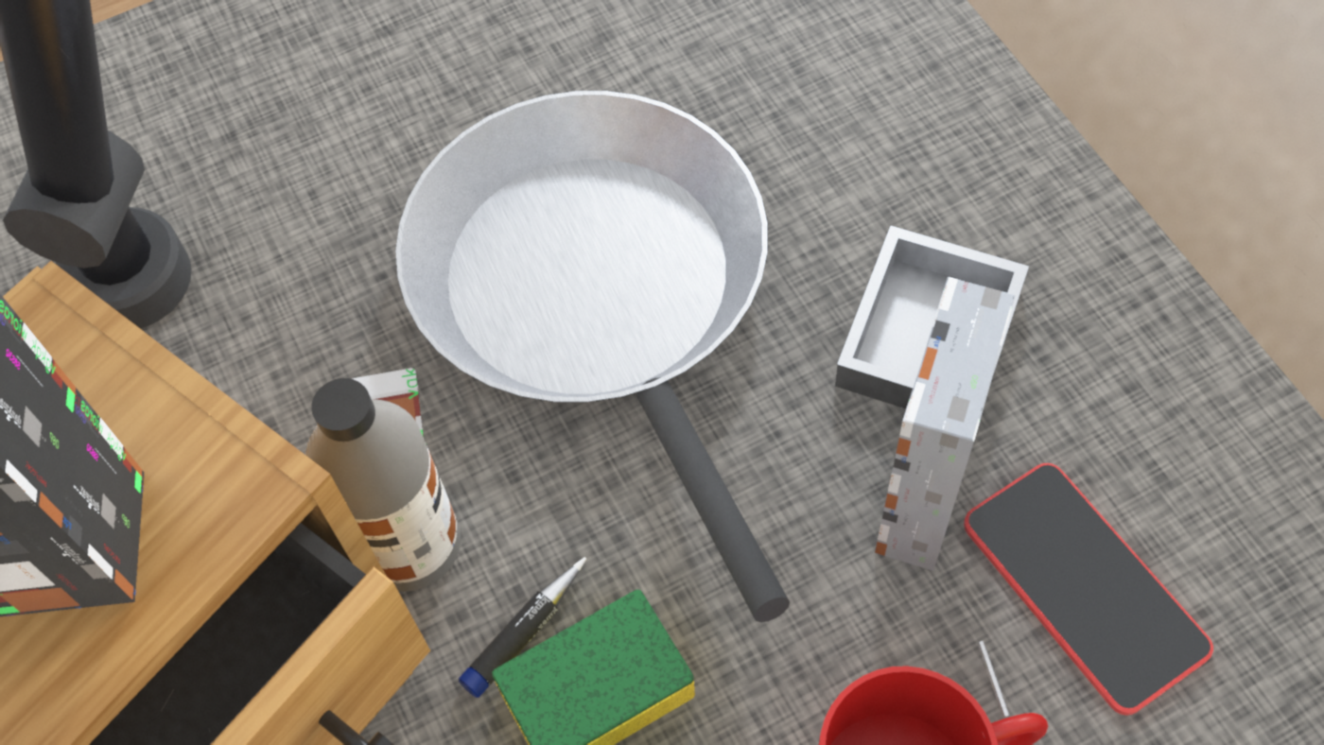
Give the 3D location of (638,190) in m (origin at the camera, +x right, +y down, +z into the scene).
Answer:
(-0.016, -0.125, 1.043)

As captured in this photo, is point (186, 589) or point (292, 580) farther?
point (292, 580)

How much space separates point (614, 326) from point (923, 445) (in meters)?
0.281

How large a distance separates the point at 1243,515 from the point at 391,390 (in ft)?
1.754

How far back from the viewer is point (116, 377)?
28.22 inches

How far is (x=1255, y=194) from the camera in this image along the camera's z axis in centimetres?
112.4

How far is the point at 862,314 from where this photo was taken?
3.143 ft

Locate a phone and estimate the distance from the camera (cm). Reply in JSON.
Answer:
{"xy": [1088, 588], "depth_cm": 88.6}

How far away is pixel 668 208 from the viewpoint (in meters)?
1.034

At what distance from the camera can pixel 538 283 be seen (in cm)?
101.0

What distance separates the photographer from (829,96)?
1080 millimetres

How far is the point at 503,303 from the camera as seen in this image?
1.003m

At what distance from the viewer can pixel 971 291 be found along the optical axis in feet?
2.597

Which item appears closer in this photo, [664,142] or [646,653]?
[646,653]

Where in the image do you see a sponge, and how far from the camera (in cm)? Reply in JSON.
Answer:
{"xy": [597, 678], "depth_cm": 84.5}

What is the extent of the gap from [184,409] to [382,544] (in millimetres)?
174

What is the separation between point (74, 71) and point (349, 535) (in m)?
0.291

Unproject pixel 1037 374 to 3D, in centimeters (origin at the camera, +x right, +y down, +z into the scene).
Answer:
(24.0, 0.2, 96.5)

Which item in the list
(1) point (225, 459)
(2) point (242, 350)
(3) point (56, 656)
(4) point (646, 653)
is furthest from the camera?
(2) point (242, 350)
